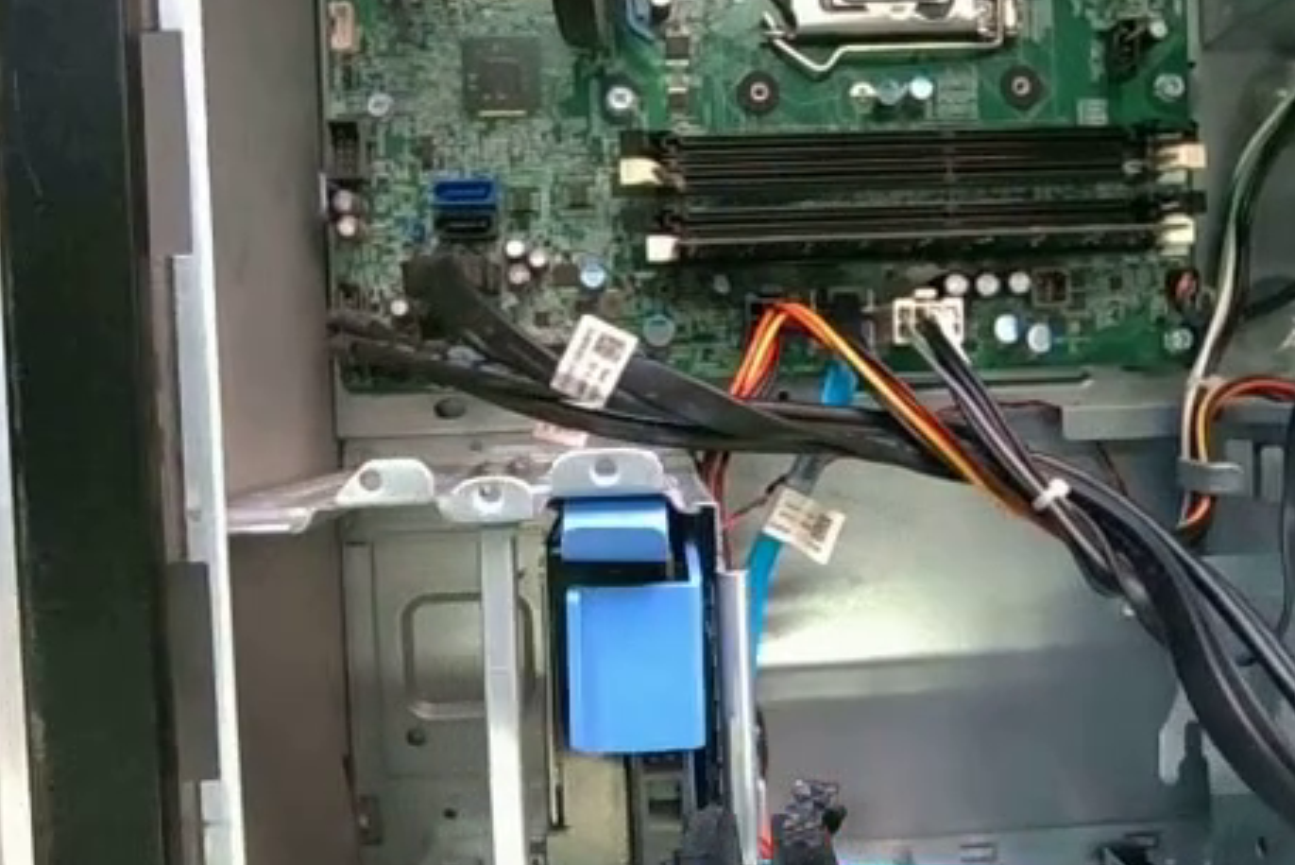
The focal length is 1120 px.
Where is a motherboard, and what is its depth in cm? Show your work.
Position in the image: (718, 21)
Edge pixels: (327, 52), (1188, 52)
Size in pixels = 1188 - 327 = 861 px
True size: about 24.4 cm
Depth = focal length * true size / size in pixels = 1120 * 24.4 / 861 = 31.7 cm
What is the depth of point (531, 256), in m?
0.303
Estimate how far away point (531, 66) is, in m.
0.312
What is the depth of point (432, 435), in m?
0.323
